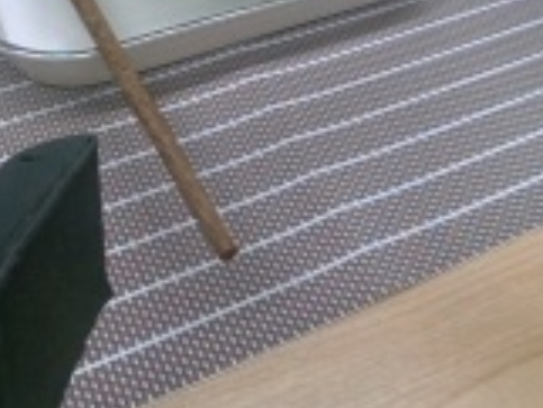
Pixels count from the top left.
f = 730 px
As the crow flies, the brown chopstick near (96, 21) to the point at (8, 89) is 37 mm.
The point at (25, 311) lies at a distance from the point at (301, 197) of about 119 mm.
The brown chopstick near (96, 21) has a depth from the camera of 188 mm.
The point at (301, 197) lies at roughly 188 mm from the camera.
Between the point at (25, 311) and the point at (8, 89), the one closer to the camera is the point at (25, 311).
